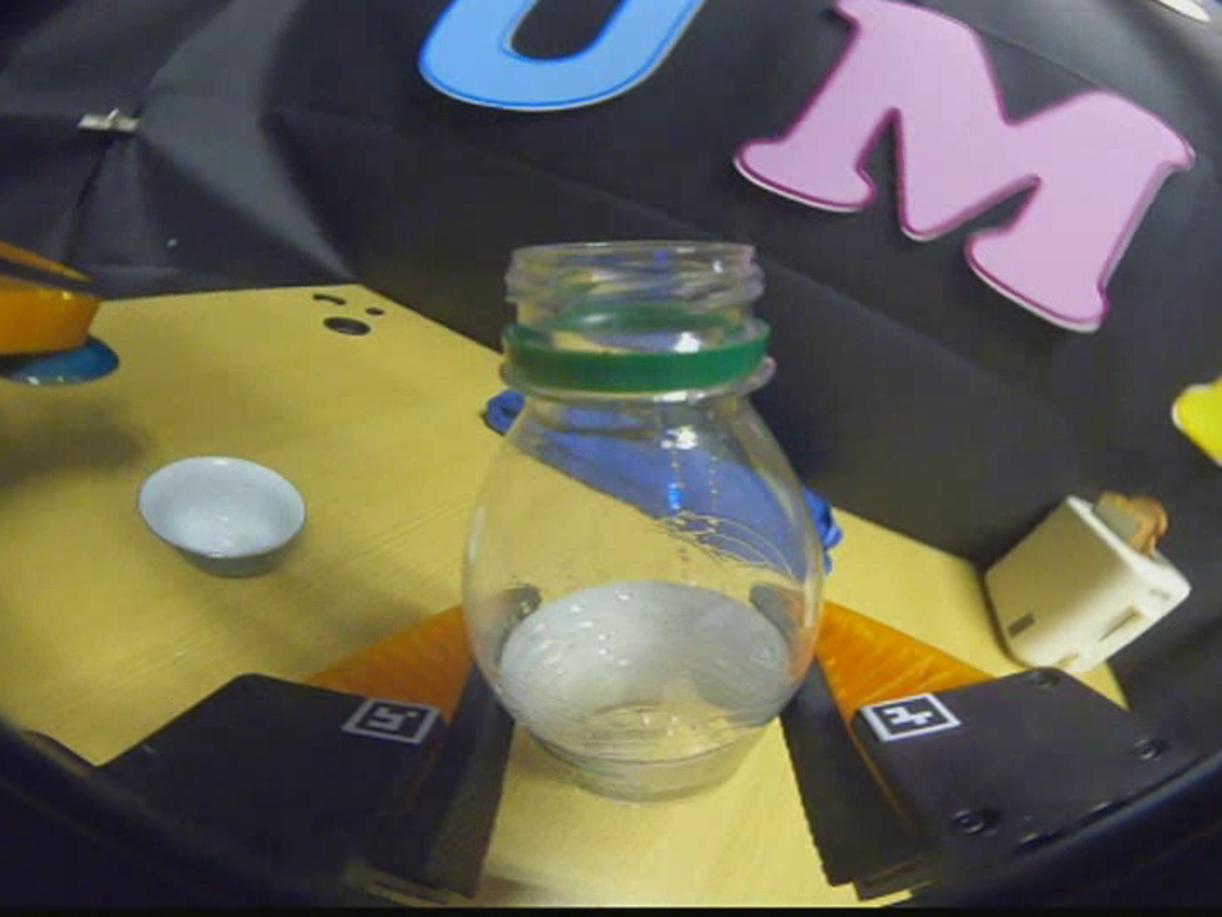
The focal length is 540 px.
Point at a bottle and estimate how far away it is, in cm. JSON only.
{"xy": [644, 552], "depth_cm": 7.9}
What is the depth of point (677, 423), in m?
0.080
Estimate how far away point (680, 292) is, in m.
0.074
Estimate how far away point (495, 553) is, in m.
0.087
